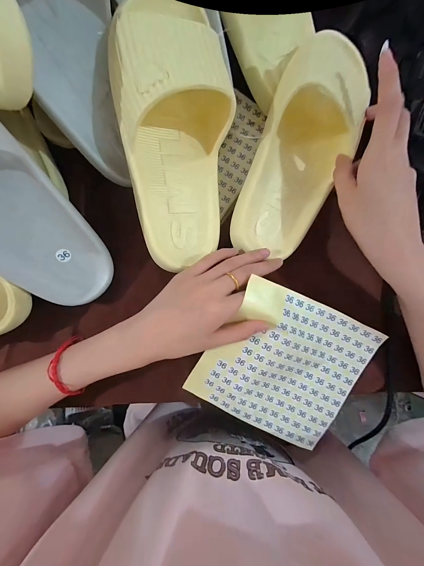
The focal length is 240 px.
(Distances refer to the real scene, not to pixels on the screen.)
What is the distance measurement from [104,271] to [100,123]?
0.492 ft

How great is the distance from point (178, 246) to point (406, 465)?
34.3cm

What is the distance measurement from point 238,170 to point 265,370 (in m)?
0.232

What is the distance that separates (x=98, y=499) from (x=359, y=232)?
32.4 centimetres

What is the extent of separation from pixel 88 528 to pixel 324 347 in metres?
0.258

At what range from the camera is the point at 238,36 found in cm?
25.1

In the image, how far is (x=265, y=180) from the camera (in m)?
0.252

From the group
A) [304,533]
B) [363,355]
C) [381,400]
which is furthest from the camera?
[381,400]

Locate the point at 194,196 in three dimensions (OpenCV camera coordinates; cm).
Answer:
(-1.8, -9.0, 25.1)

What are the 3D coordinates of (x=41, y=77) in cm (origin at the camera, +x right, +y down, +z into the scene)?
(-14.9, -17.9, 21.0)

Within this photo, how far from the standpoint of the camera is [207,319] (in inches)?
8.06

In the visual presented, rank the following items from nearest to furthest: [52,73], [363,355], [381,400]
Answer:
[52,73] < [363,355] < [381,400]

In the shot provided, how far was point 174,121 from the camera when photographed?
23.9cm

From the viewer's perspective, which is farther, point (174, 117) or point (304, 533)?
point (174, 117)

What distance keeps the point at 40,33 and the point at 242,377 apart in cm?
36.0

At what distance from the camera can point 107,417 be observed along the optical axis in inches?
24.85

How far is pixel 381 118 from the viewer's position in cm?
19.8

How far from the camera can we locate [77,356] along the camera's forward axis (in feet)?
0.729

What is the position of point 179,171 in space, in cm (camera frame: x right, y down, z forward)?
(-3.3, -11.3, 24.4)

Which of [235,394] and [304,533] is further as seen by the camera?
[235,394]

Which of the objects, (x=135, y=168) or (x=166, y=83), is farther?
(x=135, y=168)

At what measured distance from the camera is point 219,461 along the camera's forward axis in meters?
0.228

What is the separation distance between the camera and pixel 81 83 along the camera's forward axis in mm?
227
